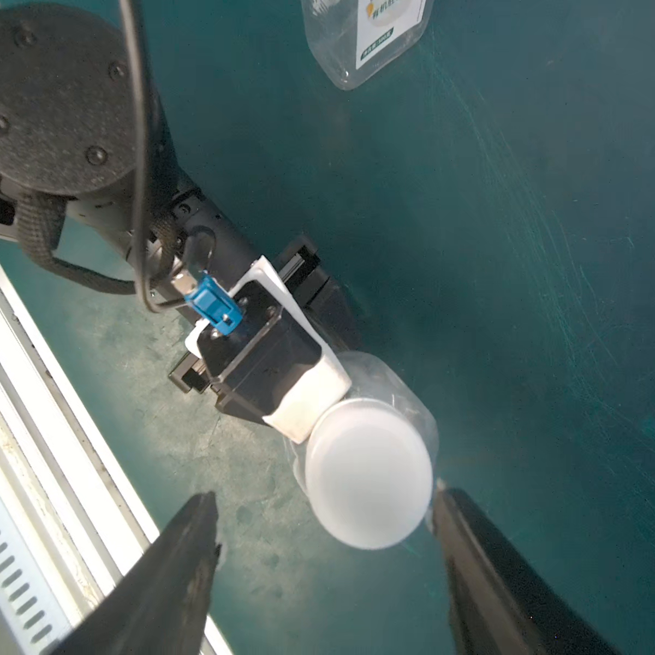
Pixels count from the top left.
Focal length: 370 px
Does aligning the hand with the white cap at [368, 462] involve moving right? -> Yes
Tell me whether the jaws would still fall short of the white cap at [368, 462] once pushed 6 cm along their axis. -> No
